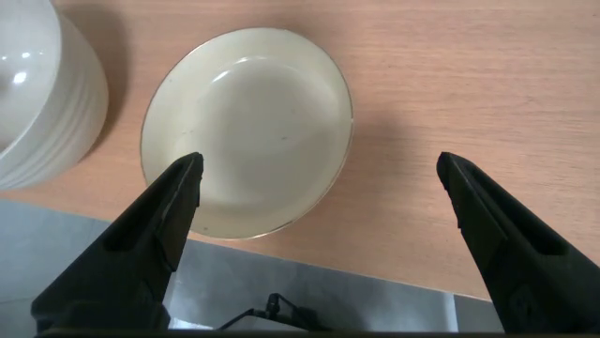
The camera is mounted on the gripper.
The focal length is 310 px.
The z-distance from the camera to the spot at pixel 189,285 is 99.3 cm.
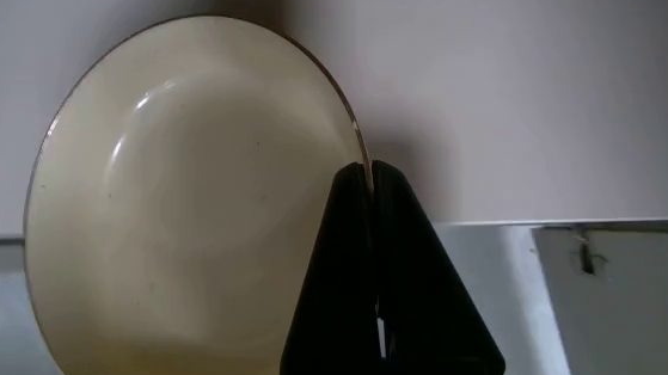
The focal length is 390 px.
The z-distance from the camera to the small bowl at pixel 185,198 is 17.0 cm.
